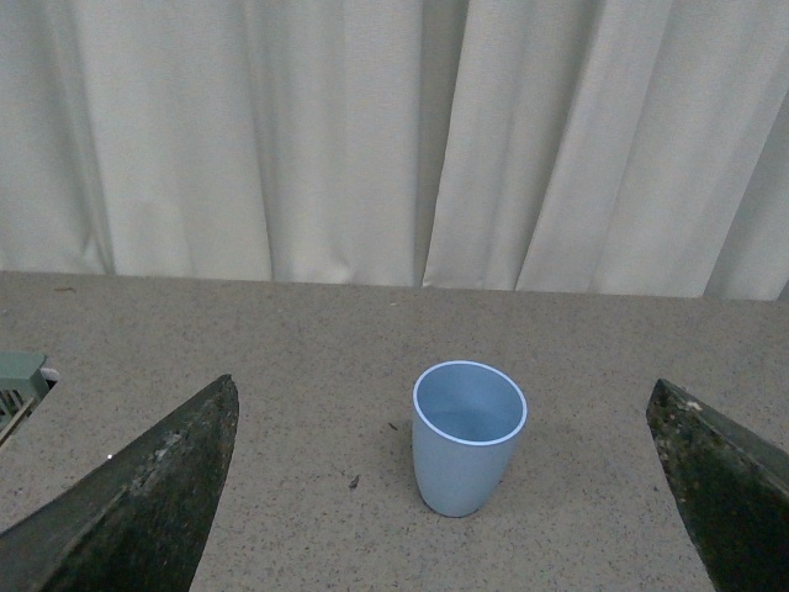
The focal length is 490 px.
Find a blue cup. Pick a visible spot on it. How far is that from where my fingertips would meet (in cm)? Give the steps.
Where the fingertips would meet: pixel (443, 393), depth ≈ 10.2 cm
Blue cup: pixel (470, 406), depth ≈ 39.5 cm
Ahead = object depth - fingertip depth = 39.5 - 10.2 = 29.3 cm
Right of the fingertips ≈ 5.1 cm
Down from the fingertips ≈ 6.4 cm
Distance = sqrt(ahead^2 + right^2 + down^2) = sqrt(29.3^2 + 5.1^2 + 6.4^2) = 30.4 cm
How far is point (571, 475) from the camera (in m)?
0.423
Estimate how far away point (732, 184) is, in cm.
59.6
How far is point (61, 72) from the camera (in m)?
0.530
